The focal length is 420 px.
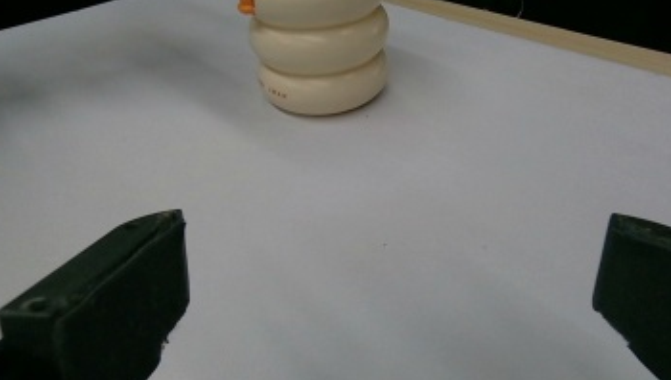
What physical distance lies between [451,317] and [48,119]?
1.138 ft

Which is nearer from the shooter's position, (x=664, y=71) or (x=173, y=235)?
(x=173, y=235)

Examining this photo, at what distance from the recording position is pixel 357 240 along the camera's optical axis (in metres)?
0.222

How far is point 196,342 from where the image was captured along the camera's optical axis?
0.613 ft

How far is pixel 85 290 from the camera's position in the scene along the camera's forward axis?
0.063 m

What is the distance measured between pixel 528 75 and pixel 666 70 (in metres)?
0.140

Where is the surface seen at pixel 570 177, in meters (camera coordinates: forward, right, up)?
(0.243, 0.140, 0.007)

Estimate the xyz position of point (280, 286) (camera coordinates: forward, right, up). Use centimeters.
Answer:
(20.5, -2.6, -4.7)

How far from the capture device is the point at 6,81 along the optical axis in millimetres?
406

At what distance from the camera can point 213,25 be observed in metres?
0.475

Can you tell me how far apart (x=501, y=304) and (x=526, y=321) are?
0.012 meters

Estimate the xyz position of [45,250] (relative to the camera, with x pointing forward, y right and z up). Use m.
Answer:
(0.237, -0.162, -0.034)

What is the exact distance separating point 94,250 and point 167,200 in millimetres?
194

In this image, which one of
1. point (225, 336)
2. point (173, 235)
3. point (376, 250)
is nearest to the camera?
point (173, 235)

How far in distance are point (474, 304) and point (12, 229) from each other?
0.867 ft

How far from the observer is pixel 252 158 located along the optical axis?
28.4 cm

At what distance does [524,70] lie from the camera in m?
0.345

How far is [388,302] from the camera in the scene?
7.60 inches

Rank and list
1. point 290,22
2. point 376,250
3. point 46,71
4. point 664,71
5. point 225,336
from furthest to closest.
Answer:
point 46,71
point 664,71
point 290,22
point 376,250
point 225,336

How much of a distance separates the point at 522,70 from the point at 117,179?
32.2cm

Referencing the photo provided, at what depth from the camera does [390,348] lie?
0.176m

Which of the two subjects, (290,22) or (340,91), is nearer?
(290,22)

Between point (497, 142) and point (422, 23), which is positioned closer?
point (497, 142)
